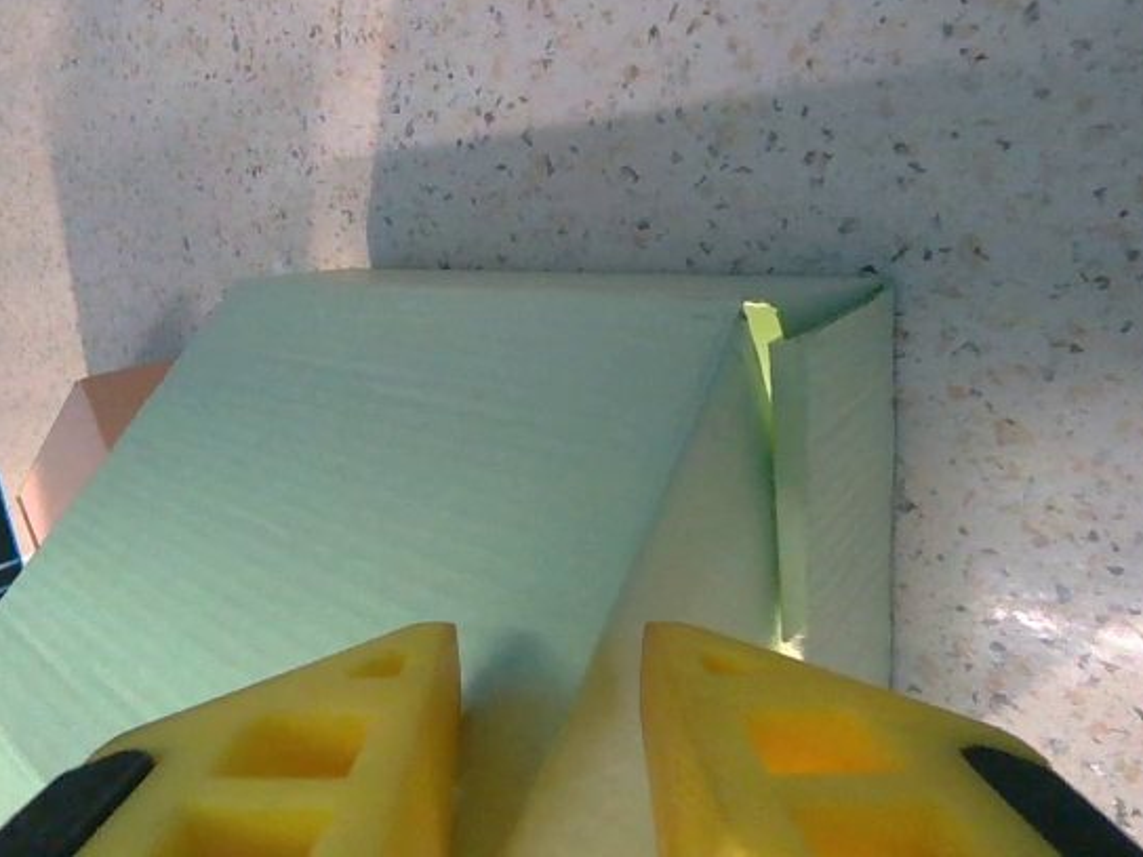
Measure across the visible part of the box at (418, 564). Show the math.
True size ≈ 16.6 cm
Endpoints: (32, 564), (889, 564)
Size in pixels = 889 - 32 = 857 px
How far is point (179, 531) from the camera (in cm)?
14.9
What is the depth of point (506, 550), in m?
0.107
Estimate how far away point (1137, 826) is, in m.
0.131
